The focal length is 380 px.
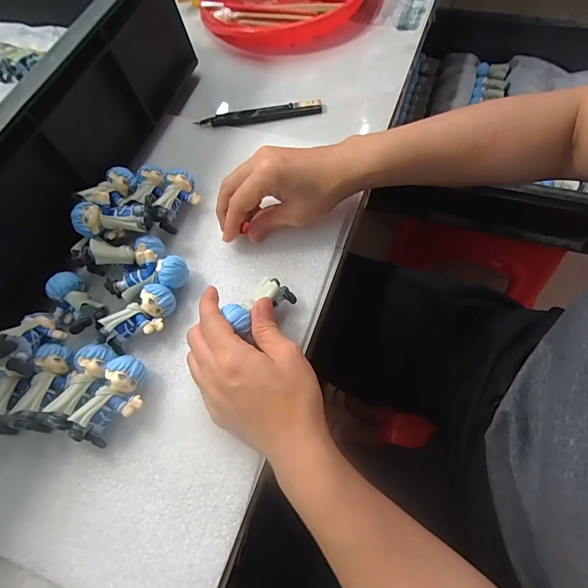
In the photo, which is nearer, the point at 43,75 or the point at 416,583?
the point at 416,583

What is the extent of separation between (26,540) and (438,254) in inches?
28.94

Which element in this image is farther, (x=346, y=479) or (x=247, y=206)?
(x=247, y=206)

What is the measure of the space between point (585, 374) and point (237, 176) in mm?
285

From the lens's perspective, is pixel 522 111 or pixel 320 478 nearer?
pixel 320 478

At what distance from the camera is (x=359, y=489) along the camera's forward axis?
23.7 centimetres

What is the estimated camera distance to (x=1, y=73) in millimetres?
483

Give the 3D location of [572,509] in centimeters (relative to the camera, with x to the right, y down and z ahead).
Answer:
(15.2, 11.7, 20.5)

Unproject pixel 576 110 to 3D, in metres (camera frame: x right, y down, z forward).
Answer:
(0.221, -0.144, 0.283)

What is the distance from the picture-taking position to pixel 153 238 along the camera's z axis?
0.33m

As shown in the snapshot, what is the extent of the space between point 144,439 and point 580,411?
29.7 centimetres

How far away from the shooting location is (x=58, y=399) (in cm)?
27.3

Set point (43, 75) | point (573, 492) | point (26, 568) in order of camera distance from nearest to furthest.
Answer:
point (573, 492)
point (26, 568)
point (43, 75)

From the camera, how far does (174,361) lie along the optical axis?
0.31m

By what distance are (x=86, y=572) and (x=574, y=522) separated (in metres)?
0.29

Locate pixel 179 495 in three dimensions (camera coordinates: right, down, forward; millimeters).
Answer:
(-77, 137, 266)

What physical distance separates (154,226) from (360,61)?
1.036 ft

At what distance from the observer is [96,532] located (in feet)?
0.86

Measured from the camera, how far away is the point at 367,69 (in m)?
0.44

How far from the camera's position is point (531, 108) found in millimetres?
290

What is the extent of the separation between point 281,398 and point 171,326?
133mm

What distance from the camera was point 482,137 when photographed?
29.4cm

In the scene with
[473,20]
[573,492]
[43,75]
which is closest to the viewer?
[573,492]
